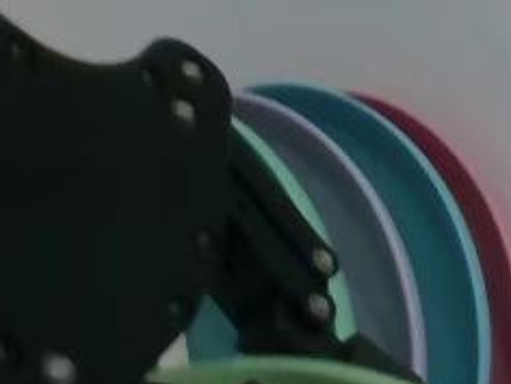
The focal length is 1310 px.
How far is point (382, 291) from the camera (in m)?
0.438
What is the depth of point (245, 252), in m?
0.252
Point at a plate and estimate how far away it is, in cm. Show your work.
Location: (367, 244)
Edge pixels: (277, 102), (426, 364)
Span in pixels = √((426 - 277)² + (364 - 102)²) = 301 px
Real span ≈ 10.7 cm
Distance from the camera = focal length × real span / span in pixels = 1310 × 10.7 / 301 = 46.6 cm
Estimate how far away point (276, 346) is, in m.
0.258
